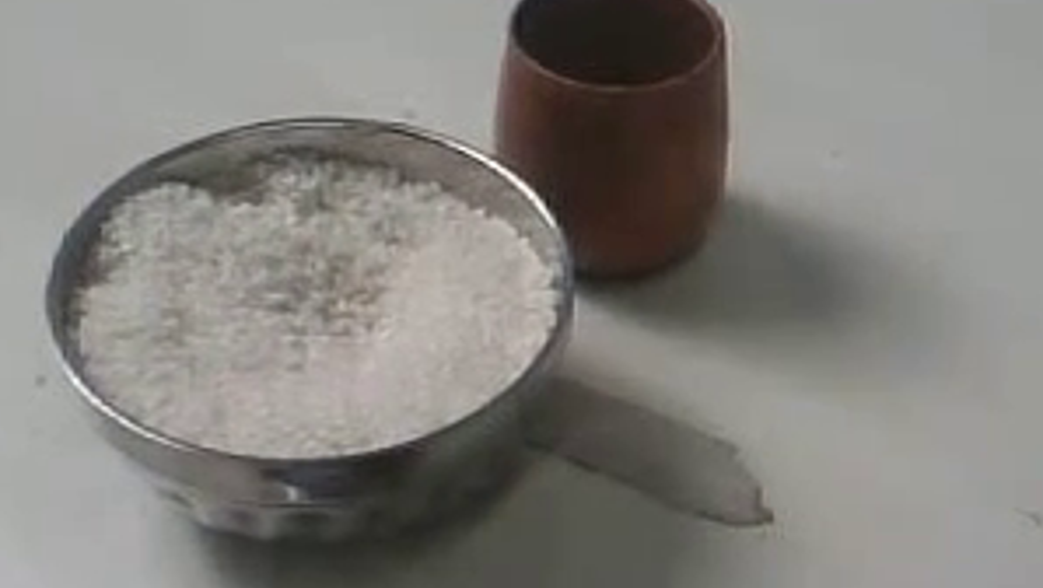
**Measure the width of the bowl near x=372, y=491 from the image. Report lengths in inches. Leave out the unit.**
5

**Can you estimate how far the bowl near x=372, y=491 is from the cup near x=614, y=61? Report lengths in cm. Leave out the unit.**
20

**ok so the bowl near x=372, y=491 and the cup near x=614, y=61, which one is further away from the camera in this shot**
cup

